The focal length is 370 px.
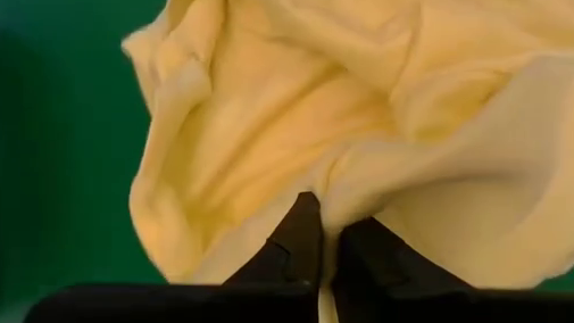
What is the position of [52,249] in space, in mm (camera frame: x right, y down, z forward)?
(-209, 78, 323)

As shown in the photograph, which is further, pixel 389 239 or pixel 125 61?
pixel 125 61

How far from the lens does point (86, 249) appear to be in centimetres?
30.9

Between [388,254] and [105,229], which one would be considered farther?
[105,229]

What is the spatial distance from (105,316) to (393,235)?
58mm

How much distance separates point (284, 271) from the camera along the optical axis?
63mm

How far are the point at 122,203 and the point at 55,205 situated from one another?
0.078 meters

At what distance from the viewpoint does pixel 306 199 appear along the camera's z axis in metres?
0.101

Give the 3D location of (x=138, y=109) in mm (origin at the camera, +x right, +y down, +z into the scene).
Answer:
(-127, -44, 307)

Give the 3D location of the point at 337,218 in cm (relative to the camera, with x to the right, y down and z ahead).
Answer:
(1.2, 1.4, 8.8)

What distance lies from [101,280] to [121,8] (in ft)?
0.786

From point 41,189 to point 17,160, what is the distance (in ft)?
0.156

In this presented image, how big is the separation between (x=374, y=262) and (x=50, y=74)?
0.390m

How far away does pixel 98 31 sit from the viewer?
13.17 inches

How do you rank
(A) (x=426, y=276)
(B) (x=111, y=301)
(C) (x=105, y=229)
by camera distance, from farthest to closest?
(C) (x=105, y=229), (A) (x=426, y=276), (B) (x=111, y=301)

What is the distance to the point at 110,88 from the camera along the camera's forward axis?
1.052 ft

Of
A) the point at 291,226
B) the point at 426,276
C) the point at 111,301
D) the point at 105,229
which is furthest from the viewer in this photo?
the point at 105,229

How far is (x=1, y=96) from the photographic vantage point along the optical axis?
372mm

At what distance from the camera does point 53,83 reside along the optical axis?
1.138 ft

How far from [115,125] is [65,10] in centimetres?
14.5

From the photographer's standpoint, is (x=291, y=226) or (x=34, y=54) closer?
(x=291, y=226)

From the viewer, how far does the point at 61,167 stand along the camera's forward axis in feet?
1.082

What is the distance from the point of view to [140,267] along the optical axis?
0.289 meters
